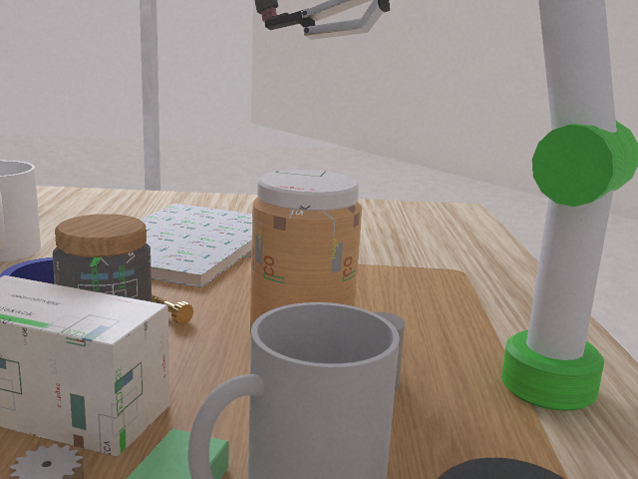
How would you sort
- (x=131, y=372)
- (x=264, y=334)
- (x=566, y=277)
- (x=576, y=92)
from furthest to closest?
(x=566, y=277) → (x=576, y=92) → (x=131, y=372) → (x=264, y=334)

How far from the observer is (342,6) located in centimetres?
58.7

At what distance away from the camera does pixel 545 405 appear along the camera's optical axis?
497 mm

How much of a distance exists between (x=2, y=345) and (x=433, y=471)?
27.4 cm

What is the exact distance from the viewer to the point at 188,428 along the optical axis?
1.496 feet

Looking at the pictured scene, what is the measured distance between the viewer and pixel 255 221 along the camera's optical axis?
0.54m

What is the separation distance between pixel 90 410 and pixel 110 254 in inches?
4.95

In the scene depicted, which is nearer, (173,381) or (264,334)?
(264,334)

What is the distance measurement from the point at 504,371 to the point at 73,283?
326mm

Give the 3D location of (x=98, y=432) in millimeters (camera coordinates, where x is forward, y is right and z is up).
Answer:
(422, -134, -117)

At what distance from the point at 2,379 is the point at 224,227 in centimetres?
42.6

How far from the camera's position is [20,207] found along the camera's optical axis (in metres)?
0.73

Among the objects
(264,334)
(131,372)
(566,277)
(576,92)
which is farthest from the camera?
(566,277)

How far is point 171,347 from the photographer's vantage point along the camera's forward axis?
56.4cm

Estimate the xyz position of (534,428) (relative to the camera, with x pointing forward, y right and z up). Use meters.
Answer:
(0.476, 0.148, -0.129)

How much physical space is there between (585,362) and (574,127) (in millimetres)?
169

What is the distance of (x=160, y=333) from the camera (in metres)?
0.45

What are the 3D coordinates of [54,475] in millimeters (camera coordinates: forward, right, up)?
(382, -145, -129)

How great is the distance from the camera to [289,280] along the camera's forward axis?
532 mm

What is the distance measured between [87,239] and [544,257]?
1.067 feet

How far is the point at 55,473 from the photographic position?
1.260 feet

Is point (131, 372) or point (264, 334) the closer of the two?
point (264, 334)

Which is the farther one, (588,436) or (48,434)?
(588,436)
